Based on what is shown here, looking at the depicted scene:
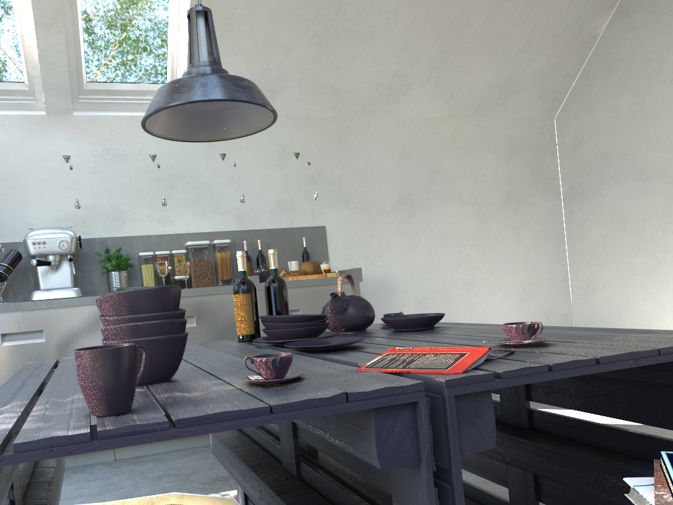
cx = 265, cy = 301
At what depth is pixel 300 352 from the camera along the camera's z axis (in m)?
1.67

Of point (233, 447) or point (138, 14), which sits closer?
point (233, 447)

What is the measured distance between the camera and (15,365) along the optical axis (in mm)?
3444

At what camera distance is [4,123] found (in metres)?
3.95

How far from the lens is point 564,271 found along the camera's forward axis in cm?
533

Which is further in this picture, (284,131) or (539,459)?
(284,131)

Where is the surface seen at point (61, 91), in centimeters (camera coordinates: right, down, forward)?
(-138, -144, 394)

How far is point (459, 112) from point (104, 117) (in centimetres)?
298

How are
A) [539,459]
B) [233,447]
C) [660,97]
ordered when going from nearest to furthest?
1. [539,459]
2. [233,447]
3. [660,97]

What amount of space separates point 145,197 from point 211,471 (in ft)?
6.77

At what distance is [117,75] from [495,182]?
3.31 m

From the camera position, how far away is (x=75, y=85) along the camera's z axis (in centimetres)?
402

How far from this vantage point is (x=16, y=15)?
367cm

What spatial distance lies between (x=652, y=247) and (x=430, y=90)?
7.04ft

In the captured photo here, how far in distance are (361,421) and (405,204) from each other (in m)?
4.12

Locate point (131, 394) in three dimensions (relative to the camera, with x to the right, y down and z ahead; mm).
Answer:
(-221, 153, 943)

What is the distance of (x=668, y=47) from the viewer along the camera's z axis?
4.27 m

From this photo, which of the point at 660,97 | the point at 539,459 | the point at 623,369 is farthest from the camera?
the point at 660,97

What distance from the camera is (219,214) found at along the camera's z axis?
439cm

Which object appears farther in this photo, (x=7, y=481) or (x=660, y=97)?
(x=660, y=97)

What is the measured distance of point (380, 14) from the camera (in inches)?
164

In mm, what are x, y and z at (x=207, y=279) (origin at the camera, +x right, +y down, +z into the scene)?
(-424, -164, 4213)

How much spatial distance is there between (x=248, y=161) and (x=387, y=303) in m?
1.62
